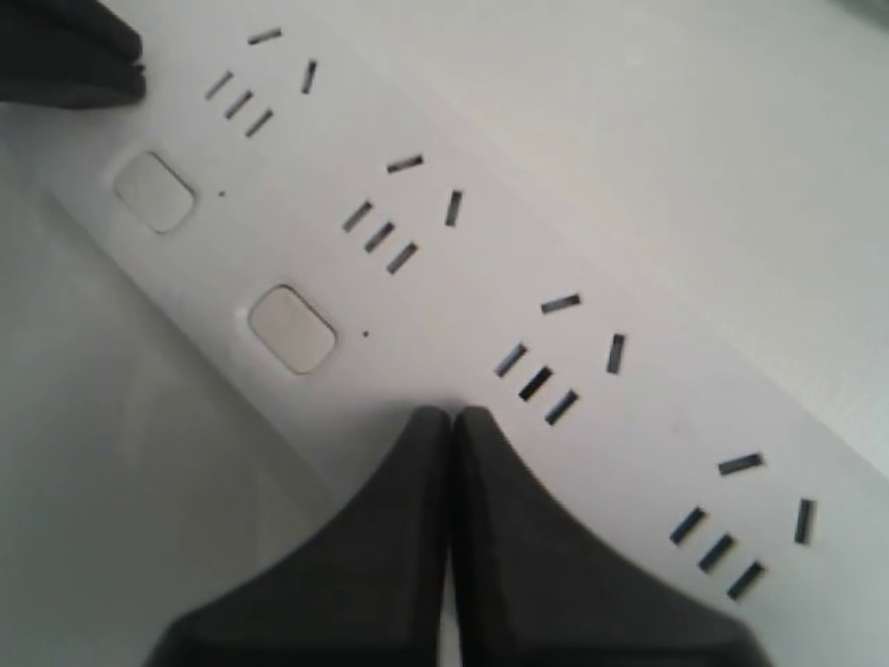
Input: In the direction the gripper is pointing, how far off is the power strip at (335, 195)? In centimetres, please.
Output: 3.3 centimetres in the pointing direction.
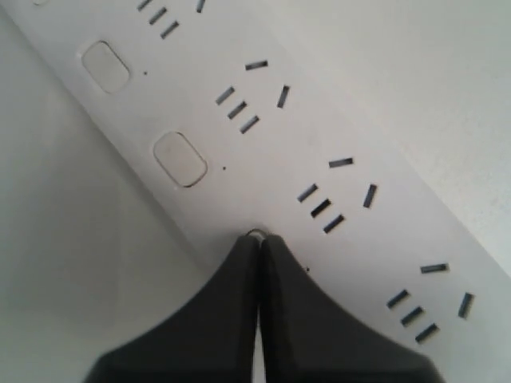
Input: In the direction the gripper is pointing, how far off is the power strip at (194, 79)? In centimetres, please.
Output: 3.1 centimetres in the pointing direction.
